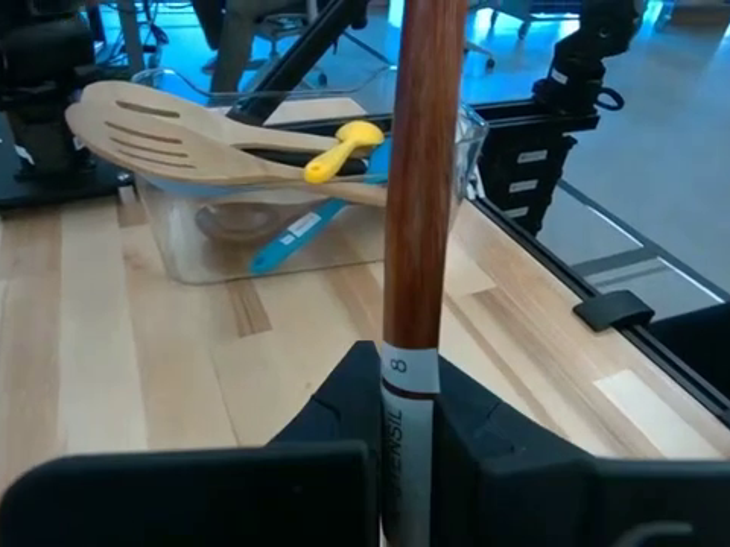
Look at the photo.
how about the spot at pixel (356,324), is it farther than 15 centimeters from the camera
yes

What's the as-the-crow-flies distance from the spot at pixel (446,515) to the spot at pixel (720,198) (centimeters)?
299.2 centimeters

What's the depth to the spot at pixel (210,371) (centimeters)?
30.1 centimeters

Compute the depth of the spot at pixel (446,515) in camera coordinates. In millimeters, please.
71 millimeters

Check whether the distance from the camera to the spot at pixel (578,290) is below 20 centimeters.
no

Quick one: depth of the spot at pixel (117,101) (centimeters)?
28.8 centimeters

